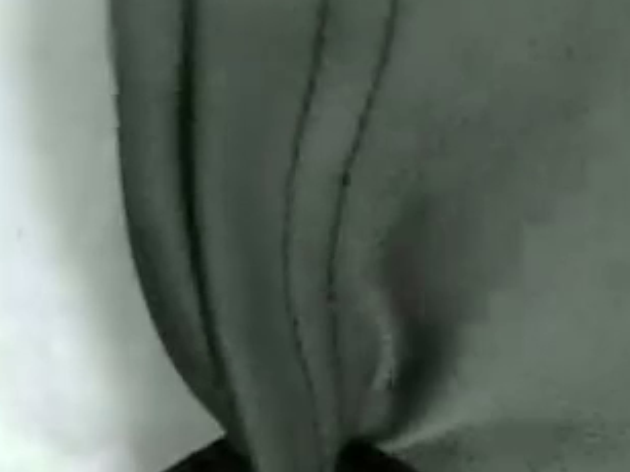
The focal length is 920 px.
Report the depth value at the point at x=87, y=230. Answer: It's roughly 9.7 cm from the lens.
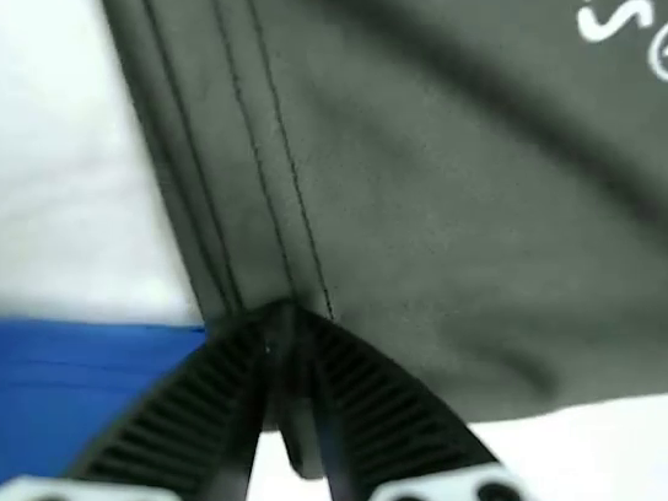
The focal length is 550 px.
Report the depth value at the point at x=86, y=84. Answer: It's roughly 11.6 cm from the lens.
